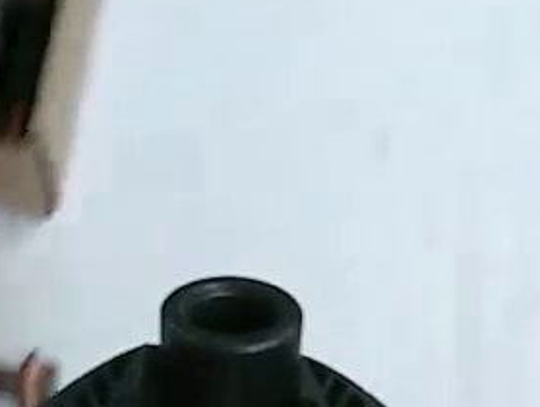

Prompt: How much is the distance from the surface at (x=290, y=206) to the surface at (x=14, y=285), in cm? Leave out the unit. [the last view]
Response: 10.2

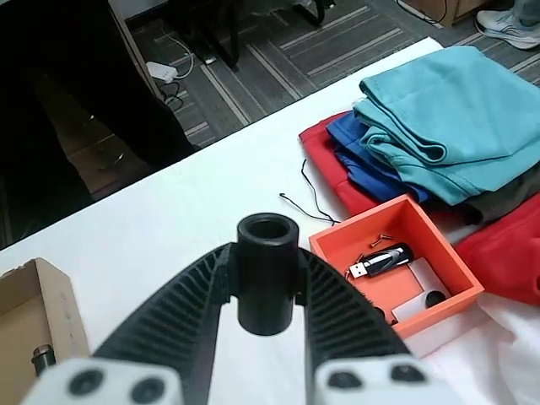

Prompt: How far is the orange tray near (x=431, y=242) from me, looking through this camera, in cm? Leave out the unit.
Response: 32.4

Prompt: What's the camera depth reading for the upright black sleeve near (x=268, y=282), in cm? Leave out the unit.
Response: 12.8

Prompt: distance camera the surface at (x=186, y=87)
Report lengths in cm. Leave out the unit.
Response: 153.2

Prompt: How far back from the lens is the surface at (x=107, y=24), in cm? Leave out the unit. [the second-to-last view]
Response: 34.1

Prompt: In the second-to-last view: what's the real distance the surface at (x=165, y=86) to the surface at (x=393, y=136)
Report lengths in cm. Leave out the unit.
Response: 8.9

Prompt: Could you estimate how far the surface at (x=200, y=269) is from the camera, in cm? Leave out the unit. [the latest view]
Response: 12.0

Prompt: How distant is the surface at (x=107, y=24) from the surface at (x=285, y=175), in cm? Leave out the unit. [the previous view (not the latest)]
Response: 9.2

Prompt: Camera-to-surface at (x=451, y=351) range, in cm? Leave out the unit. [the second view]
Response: 30.8

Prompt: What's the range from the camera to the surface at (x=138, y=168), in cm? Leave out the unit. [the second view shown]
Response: 124.7

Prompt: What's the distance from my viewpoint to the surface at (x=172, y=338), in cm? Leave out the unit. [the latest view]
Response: 9.0

